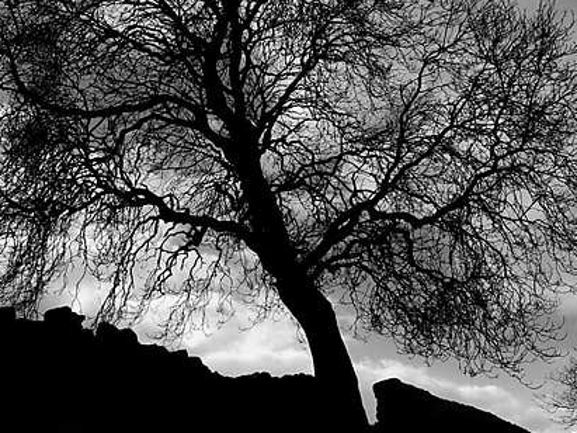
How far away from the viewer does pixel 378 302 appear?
17385 millimetres

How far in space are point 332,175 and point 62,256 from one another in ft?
17.0

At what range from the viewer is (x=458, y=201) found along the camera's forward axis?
1701 cm

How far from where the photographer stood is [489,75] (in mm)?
16813

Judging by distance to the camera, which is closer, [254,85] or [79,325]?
[79,325]

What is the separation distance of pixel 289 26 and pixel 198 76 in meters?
2.02

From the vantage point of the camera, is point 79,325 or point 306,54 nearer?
point 79,325

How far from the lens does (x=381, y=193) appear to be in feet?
56.7

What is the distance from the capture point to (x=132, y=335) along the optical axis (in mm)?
15436

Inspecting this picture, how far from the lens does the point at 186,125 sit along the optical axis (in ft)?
58.4

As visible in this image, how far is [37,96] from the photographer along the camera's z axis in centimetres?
1693

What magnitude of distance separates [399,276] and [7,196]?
725 cm

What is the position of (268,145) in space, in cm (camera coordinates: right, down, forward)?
(-37, -140, 1812)

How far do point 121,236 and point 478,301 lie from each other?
6.80m

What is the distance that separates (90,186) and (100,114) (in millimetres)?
1410

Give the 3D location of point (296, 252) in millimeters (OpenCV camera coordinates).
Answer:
(176, 703, 17815)

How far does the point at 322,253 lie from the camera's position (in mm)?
17517

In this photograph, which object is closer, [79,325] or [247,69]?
[79,325]

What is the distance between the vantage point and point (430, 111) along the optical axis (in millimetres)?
17284

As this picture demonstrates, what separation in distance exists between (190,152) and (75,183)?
2.59 meters

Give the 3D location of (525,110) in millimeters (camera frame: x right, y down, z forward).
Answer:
(4406, -1974, 16574)
